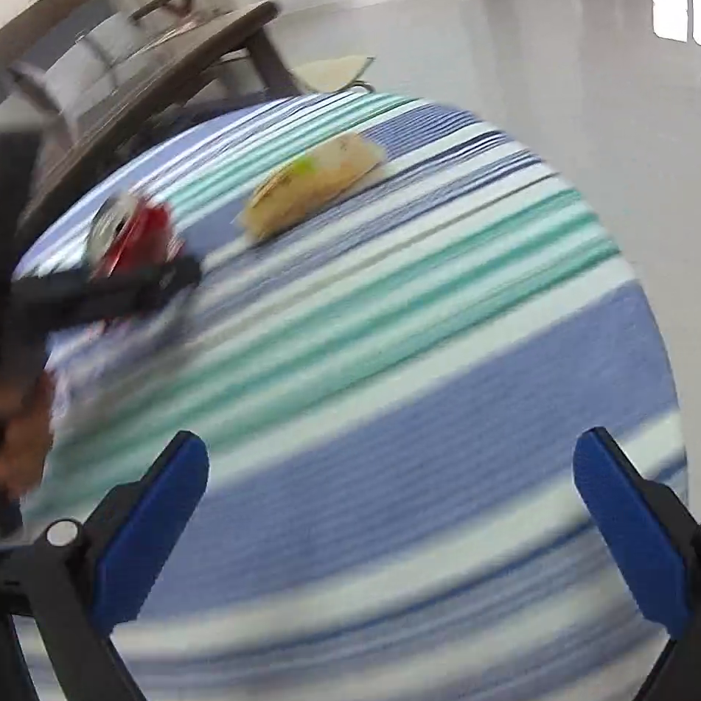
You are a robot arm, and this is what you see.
Q1. Does nudging the packet at (313,180) on its left side, as the camera sees it, move it farther or closer, relative to the can at (134,232)?
A1. farther

Q2. Put a dot at the midpoint of the packet at (313,180) and the can at (134,232): is the can at (134,232) to the dot's left or right?
A2. left

